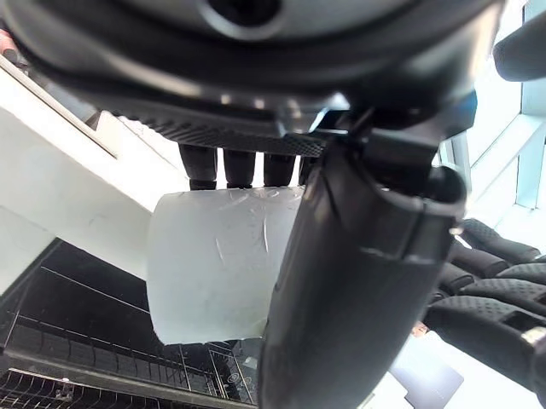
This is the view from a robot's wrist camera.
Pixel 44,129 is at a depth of 14.0 cm.
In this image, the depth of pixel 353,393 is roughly 6.9 cm.
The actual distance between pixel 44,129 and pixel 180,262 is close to 12.1 cm.
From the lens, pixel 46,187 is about 13.3 cm away.
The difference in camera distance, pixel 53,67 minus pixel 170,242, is -5.0 cm.
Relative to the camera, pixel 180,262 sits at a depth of 9.5 cm.
